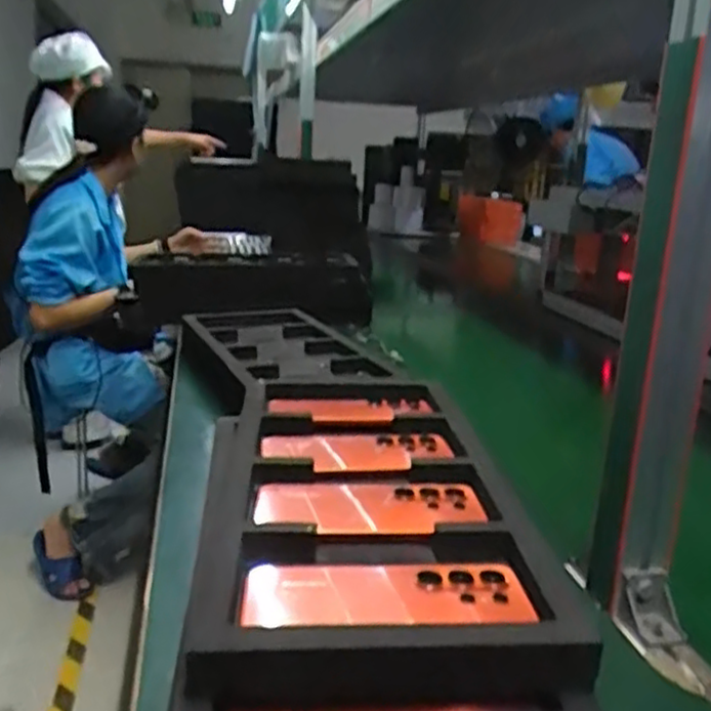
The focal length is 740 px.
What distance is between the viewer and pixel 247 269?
1543mm

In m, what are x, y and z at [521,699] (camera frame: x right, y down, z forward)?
(0.088, 0.183, 0.394)

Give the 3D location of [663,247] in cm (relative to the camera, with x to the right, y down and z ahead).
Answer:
(21.0, -7.4, 50.5)

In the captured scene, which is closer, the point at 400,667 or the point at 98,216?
the point at 400,667

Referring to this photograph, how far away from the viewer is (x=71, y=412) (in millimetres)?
2043

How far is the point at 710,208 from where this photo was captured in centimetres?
50.7

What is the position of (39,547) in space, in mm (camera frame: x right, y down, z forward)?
(-799, 486, 1875)

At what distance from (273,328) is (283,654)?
0.94m

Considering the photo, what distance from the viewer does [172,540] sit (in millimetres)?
640

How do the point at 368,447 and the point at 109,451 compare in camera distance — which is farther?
the point at 109,451

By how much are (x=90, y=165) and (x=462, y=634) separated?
172.1 cm

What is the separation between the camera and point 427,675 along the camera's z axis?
0.39 meters

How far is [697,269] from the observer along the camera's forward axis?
518mm

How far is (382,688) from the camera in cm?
39.2

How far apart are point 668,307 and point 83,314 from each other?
149.9 cm

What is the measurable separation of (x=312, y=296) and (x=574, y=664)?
116.7 centimetres

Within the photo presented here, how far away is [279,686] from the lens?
385mm

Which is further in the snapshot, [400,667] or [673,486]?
[673,486]

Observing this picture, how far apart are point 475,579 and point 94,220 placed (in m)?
1.52

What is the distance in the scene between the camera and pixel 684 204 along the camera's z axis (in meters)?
0.50

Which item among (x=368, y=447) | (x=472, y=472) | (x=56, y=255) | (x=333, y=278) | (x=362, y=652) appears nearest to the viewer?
(x=362, y=652)

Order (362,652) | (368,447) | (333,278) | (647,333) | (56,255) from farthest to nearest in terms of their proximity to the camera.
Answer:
(56,255)
(333,278)
(368,447)
(647,333)
(362,652)

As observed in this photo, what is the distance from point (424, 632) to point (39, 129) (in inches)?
98.27
